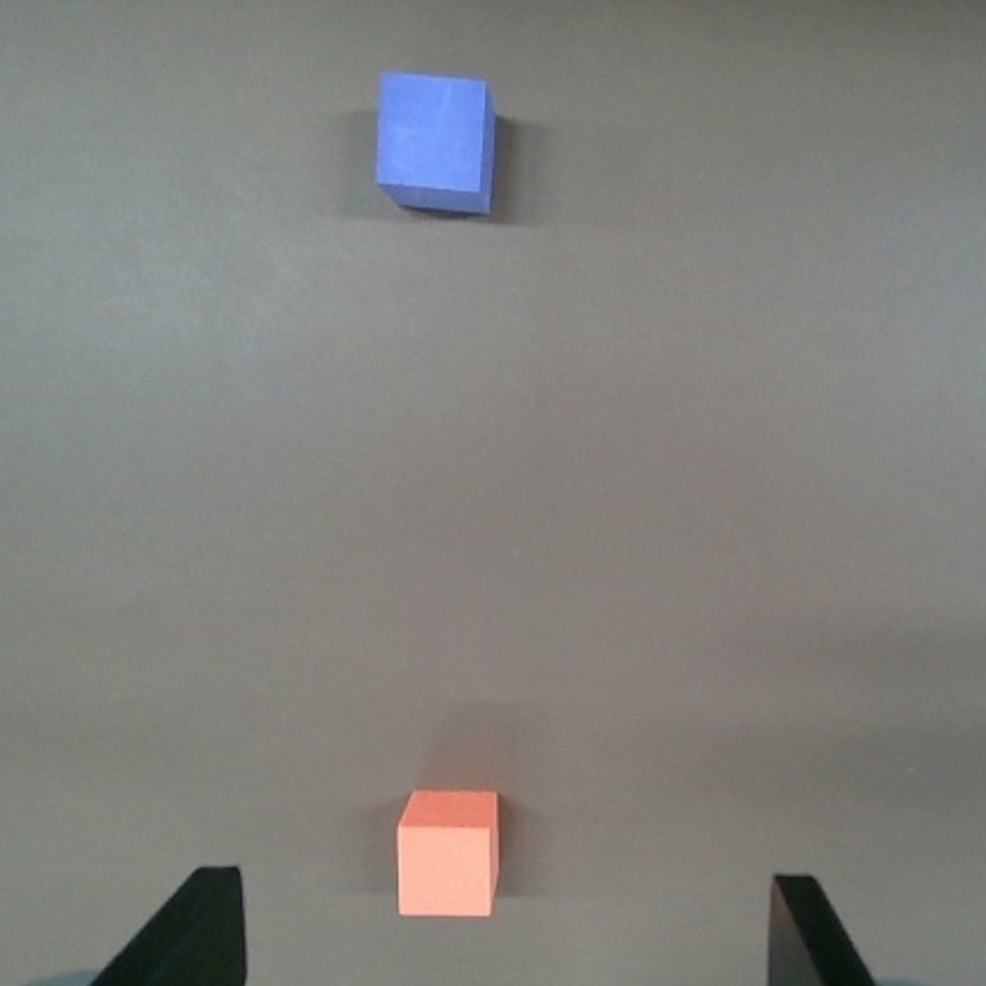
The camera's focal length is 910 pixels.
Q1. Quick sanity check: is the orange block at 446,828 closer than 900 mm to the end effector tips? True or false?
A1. true

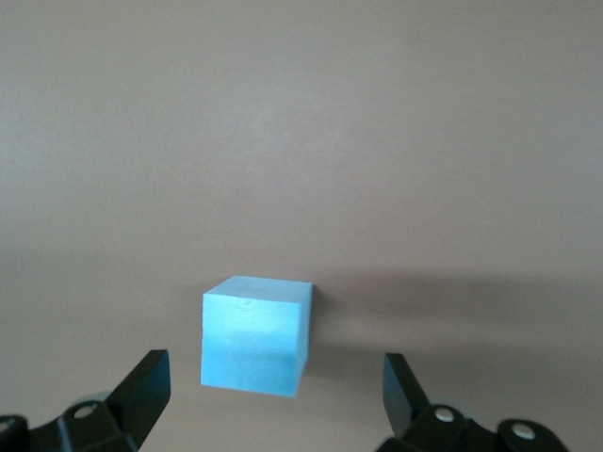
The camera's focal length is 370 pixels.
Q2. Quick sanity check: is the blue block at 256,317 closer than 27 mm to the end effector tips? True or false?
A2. false

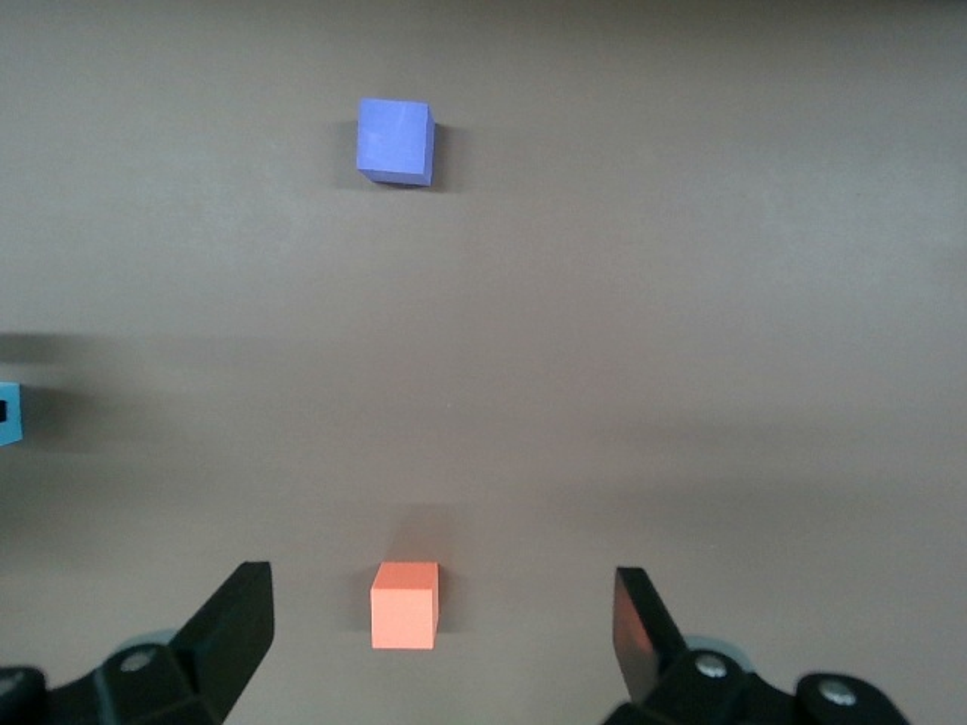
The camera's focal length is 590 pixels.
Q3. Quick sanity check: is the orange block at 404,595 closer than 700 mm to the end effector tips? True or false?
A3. true

